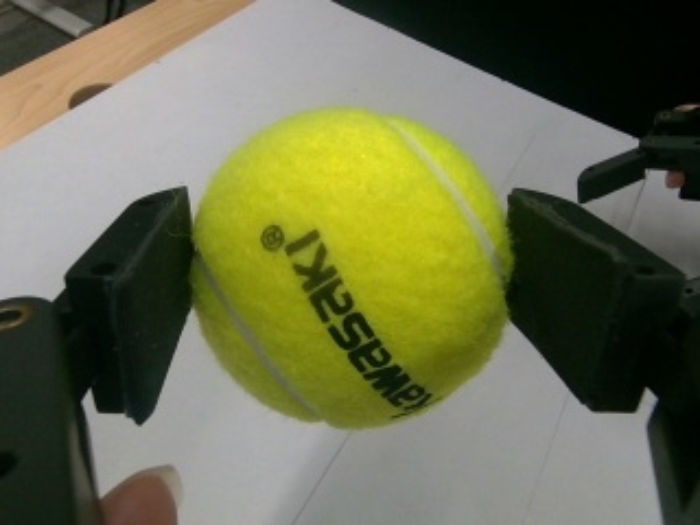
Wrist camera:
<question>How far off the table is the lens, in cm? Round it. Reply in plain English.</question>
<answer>The lens's height over the table is 25cm.</answer>
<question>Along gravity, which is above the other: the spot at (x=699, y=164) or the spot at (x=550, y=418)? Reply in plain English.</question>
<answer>Of the spot at (x=699, y=164) and the spot at (x=550, y=418), the spot at (x=699, y=164) is higher.</answer>
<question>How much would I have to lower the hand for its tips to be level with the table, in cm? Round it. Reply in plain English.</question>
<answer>The fingertips are 16cm off the table.</answer>
